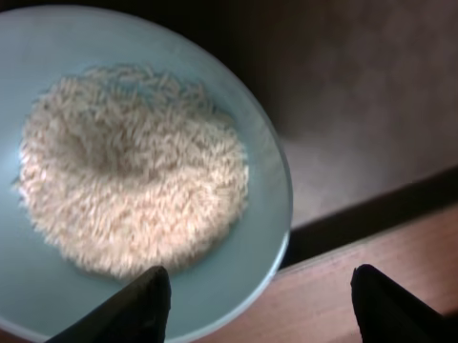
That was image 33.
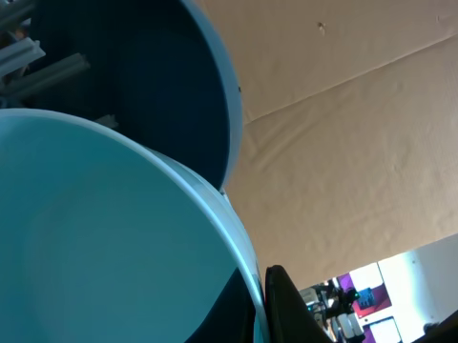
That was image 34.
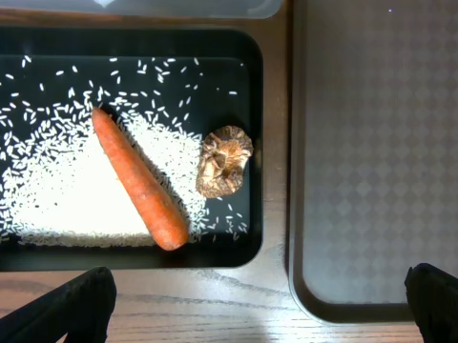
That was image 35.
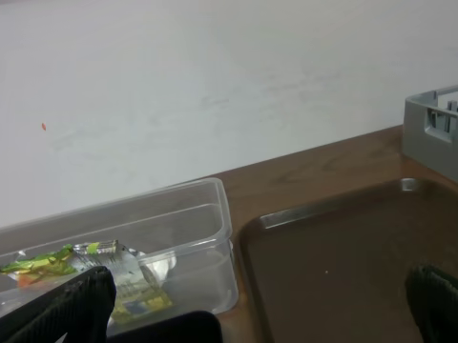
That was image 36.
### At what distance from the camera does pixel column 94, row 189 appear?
I'd say 0.611 meters.

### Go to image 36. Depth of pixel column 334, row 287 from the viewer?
I'd estimate 0.309 meters.

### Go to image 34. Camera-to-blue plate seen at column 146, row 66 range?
Roughly 0.229 meters from the viewpoint.

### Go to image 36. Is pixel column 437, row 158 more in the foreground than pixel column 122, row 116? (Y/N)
Y

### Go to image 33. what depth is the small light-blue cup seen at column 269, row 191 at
Maybe 0.120 meters.

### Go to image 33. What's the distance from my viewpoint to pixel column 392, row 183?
It's about 0.151 meters away.

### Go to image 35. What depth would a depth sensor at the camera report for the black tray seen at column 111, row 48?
Looks like 0.275 meters.

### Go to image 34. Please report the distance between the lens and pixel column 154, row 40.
0.213 meters.

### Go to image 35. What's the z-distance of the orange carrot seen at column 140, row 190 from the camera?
It's roughly 0.261 meters from the lens.

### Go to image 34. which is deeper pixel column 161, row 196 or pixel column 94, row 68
Pixel column 94, row 68 sits farther back.

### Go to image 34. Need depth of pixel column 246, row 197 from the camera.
Close to 0.687 meters.

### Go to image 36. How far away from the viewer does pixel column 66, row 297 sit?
Pixel column 66, row 297 sits about 0.078 meters away.

